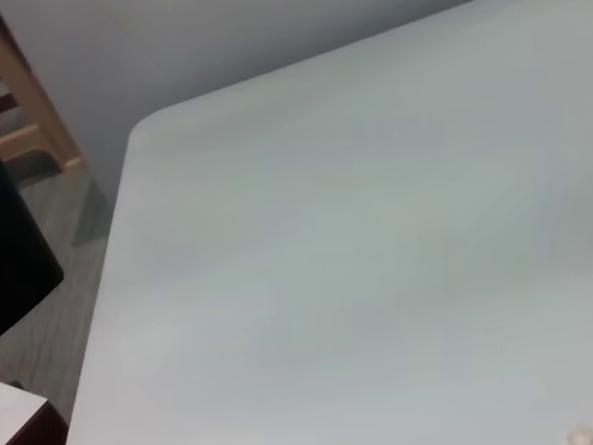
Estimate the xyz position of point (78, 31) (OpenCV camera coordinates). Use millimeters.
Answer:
(-171, -150, 698)

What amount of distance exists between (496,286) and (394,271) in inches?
2.26

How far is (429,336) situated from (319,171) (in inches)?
7.16

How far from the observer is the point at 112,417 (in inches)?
16.68

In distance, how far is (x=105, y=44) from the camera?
704 millimetres

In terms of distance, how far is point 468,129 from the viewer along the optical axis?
0.523 meters

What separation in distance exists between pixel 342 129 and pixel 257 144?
6.3 centimetres

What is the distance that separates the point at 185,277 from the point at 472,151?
183 millimetres

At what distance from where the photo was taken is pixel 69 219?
7.615 ft

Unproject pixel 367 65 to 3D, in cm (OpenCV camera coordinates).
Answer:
(5.4, -11.8, 64.3)

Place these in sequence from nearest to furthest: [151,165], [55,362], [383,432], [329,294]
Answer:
1. [383,432]
2. [329,294]
3. [151,165]
4. [55,362]

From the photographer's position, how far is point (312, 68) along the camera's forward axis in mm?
673

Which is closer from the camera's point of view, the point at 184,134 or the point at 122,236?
the point at 122,236

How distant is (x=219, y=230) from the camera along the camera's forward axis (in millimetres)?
528

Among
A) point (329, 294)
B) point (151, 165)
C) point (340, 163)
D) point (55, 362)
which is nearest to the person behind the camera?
point (329, 294)

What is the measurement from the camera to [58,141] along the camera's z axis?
2527 mm

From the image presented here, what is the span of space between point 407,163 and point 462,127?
43mm

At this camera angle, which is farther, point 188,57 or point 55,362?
point 55,362

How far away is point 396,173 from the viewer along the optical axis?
512 mm

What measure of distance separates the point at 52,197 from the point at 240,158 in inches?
78.03

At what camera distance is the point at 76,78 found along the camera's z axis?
720mm

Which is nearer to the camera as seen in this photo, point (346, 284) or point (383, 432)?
point (383, 432)

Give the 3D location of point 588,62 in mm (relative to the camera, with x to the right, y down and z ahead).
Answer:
(185, -101, 535)
